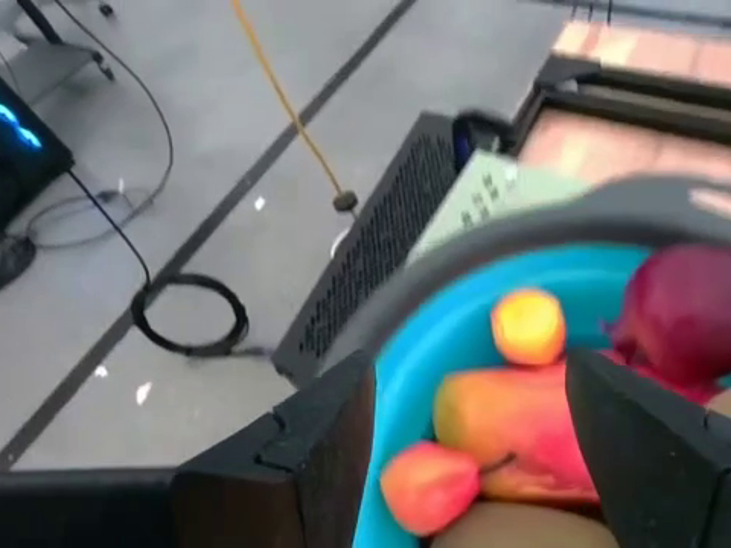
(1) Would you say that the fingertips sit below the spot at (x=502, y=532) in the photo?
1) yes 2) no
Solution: 2
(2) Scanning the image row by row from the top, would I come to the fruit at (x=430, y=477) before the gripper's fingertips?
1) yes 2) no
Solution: 2
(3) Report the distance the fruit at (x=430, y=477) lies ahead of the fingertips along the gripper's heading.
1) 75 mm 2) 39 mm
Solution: 2
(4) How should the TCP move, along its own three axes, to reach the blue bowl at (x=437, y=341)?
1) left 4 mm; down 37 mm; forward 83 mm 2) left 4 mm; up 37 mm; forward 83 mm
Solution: 1
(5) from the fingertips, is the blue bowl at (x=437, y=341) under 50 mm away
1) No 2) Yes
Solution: 1
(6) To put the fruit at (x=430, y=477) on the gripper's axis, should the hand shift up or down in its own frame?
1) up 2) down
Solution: 2
